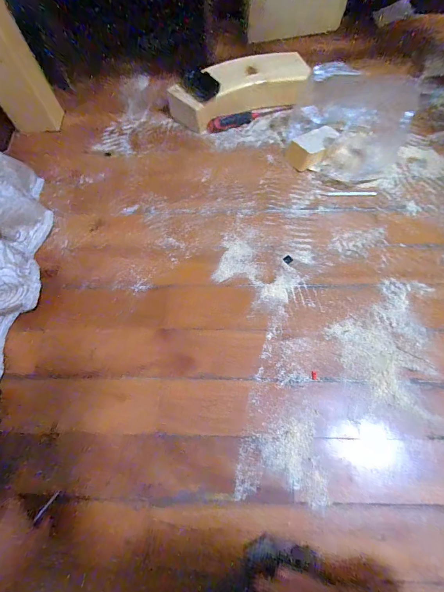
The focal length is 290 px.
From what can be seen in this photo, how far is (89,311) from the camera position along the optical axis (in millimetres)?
574

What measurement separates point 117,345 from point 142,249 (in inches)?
8.03

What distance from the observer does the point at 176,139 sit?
72.7 cm

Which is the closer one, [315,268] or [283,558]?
[283,558]

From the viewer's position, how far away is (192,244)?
0.618 meters

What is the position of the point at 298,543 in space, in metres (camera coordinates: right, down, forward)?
(0.111, 0.360, 0.423)

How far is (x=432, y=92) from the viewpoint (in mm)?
753

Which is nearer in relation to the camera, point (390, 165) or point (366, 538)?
point (366, 538)

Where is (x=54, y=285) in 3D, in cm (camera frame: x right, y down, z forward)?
(-33.8, -2.2, 58.6)

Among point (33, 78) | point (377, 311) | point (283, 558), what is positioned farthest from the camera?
point (33, 78)

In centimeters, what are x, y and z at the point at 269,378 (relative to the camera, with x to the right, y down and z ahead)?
(8.5, 14.6, 51.5)

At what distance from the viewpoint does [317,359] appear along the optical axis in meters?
0.524

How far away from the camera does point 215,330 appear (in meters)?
0.555

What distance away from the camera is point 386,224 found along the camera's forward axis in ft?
2.024

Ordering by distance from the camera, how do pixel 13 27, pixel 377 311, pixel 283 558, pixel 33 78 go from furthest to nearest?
1. pixel 33 78
2. pixel 13 27
3. pixel 377 311
4. pixel 283 558

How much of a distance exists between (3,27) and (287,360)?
2.886ft

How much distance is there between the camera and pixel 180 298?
0.575 meters

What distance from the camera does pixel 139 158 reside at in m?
0.713

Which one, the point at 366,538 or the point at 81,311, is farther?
the point at 81,311

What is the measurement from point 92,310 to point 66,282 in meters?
0.083

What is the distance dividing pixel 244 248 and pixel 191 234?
0.119 m

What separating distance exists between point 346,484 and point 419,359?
0.807ft
